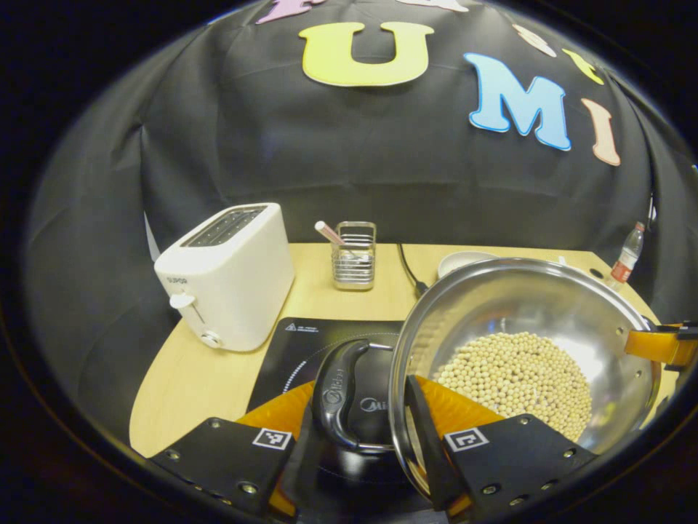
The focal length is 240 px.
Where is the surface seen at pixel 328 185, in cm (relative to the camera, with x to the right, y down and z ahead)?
(-5.3, -21.1, 53.5)

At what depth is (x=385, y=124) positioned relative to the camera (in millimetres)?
441

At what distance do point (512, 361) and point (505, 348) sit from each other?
0.064 feet

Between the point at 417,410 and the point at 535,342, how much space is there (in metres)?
0.20

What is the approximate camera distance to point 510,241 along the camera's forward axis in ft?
1.88

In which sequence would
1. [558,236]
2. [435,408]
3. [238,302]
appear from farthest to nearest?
[558,236] → [238,302] → [435,408]

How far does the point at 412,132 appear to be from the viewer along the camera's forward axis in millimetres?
448

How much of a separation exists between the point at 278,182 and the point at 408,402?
1.859ft

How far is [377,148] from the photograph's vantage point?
0.48 metres

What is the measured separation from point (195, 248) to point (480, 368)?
1.136ft

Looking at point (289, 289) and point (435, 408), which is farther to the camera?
point (289, 289)

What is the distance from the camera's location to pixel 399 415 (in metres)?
0.09

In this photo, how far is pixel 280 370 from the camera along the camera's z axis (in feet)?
0.74

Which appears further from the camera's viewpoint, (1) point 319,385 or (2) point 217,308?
(2) point 217,308

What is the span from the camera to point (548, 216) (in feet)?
1.66

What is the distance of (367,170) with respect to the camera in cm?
51.2

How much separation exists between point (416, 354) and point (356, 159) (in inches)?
19.24

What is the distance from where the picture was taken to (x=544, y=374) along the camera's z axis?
146mm

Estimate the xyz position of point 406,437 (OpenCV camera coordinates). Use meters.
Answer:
(0.025, 0.096, 0.078)

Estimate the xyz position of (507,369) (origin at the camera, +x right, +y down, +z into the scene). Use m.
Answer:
(0.153, 0.120, 0.165)

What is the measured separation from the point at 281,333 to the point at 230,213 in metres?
0.26

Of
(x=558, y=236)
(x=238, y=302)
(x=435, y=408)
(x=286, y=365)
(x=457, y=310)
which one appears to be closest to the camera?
(x=435, y=408)

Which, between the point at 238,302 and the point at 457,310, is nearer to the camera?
the point at 457,310
